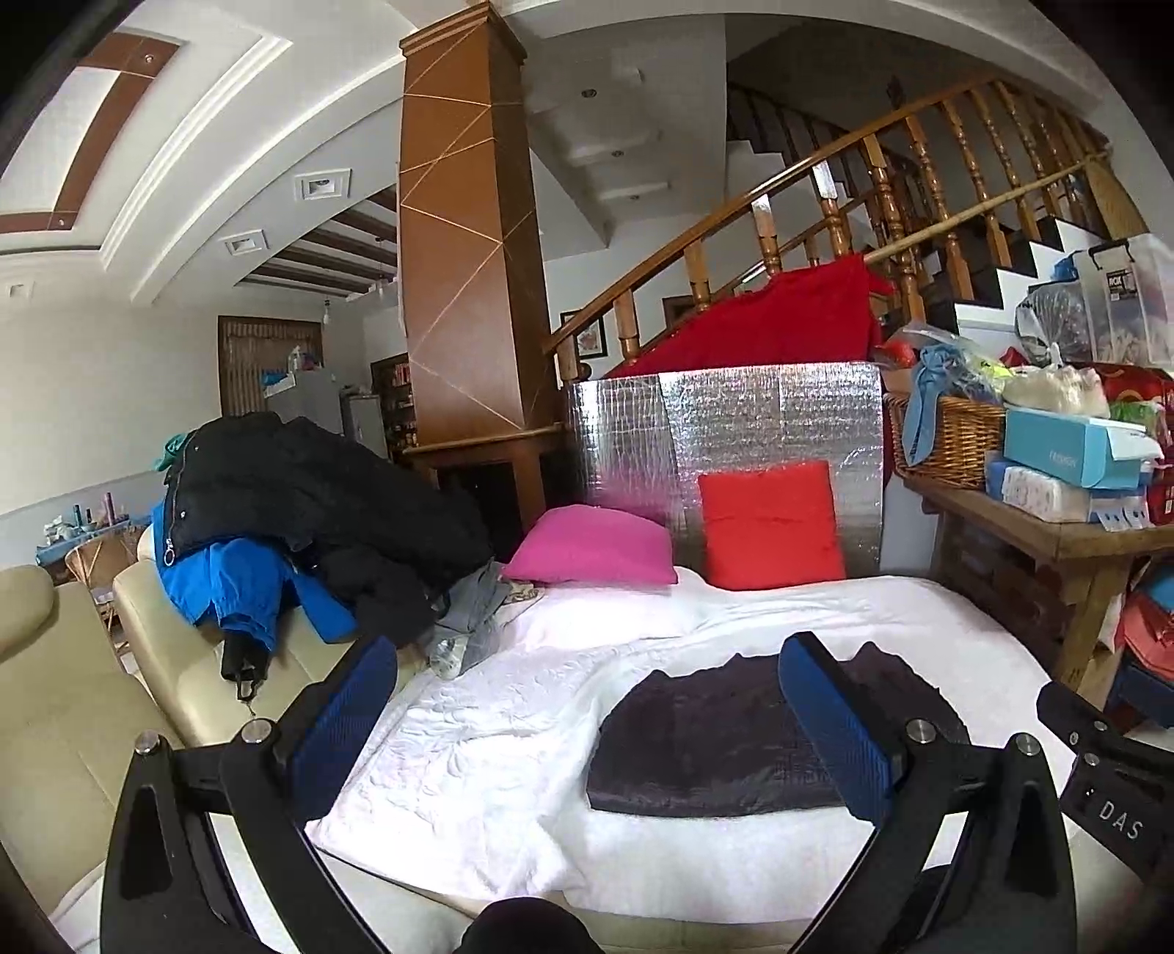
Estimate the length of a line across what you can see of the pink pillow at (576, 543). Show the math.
Physical size ≈ 36.4 cm
Edges: (522, 541), (672, 547)
Size in the image = √((672 - 522)² + (547 - 541)²) = 150 px
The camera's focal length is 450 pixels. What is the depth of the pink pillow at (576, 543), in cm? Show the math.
Distance = focal length · physical size / size in the image = 450 · 36.4 / 150 = 109.2 cm
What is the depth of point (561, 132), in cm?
235.6
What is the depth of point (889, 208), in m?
1.033
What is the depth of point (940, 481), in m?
0.829
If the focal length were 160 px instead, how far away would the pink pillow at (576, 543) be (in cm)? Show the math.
Distance = focal length · physical size / size in the image = 160 · 36.4 / 150 = 38.8 cm
